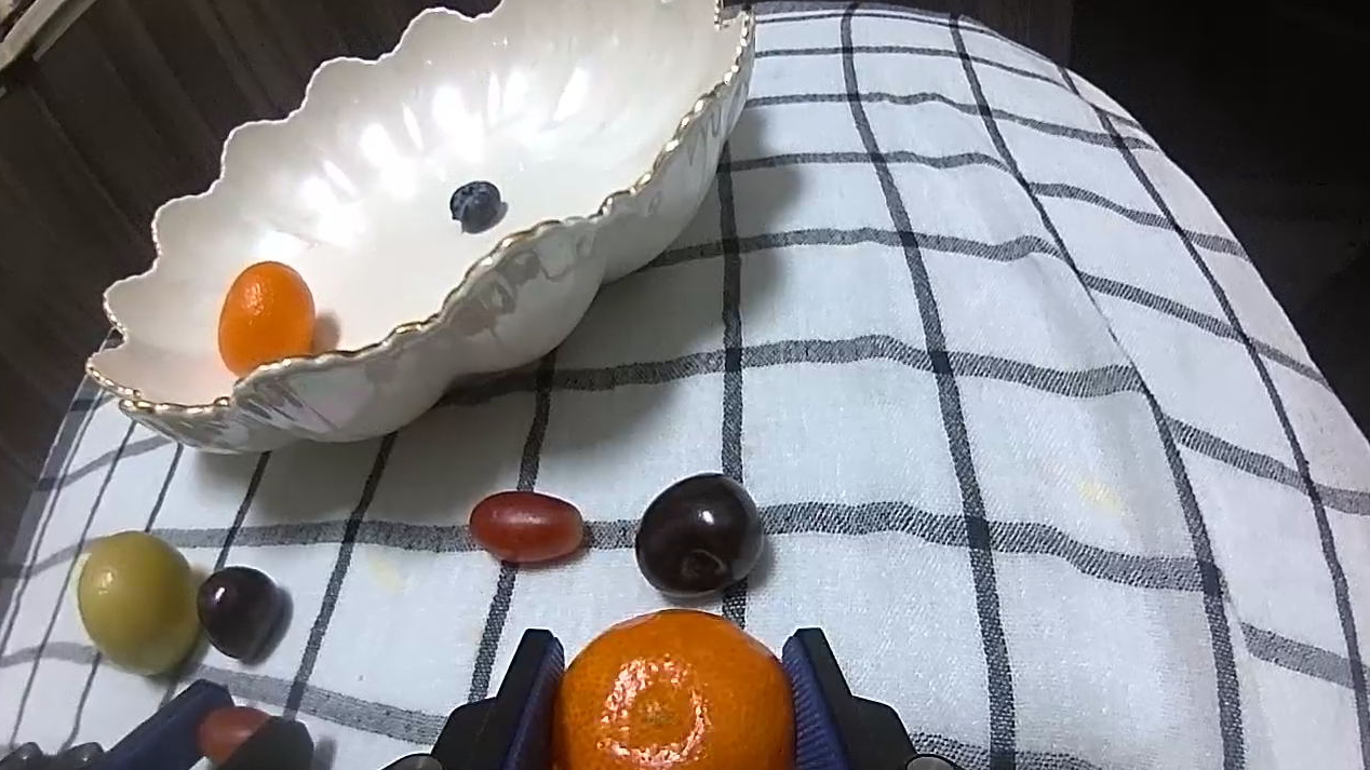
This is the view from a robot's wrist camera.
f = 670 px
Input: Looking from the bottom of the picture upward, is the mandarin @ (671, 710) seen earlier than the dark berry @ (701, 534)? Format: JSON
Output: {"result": "yes"}
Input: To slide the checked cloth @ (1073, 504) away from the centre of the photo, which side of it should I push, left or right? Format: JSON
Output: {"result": "left"}
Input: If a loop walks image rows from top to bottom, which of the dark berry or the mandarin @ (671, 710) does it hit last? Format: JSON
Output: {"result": "the mandarin"}
